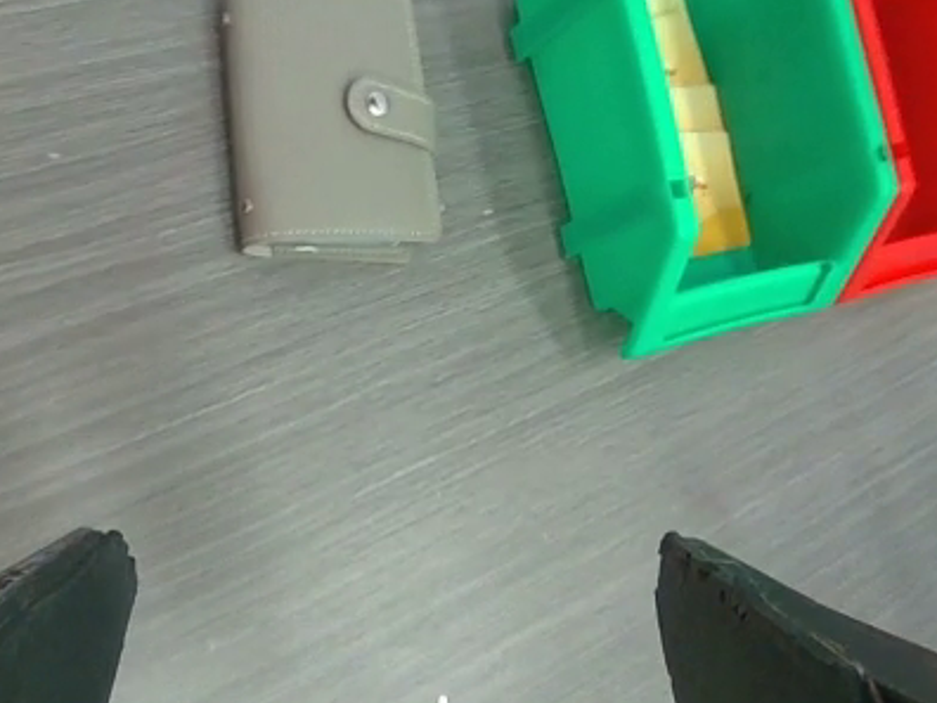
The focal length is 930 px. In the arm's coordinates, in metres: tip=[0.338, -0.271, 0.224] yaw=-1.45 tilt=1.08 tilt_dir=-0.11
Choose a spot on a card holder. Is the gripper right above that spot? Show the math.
Card holder: pixel (332, 117)
Spot straight below the gripper: (176, 572)
Offset right in the picture ≈ 0.050 m
Offset up in the picture ≈ 0.175 m
Picture right, in the arm's axes = (cos(yaw), sin(yaw)) = (cos(-1.45), sin(-1.45)) = (0.121, -0.993)
Picture up, in the arm's axes = (-sin(yaw), cos(yaw)) = (0.993, 0.121)
Move = offset right × picture right + offset up × picture up = 0.050 × (0.121, -0.993) + 0.175 × (0.993, 0.121) = (0.180, -0.028) m
New position = tip + move = (0.338, -0.271) + (0.180, -0.028) = (0.518, -0.299) m
Length of the move = √(0.180² + (-0.028)²) = 0.182 m
Lined up (within 0.02 m)? 0.182 ≥ 0.02, so no
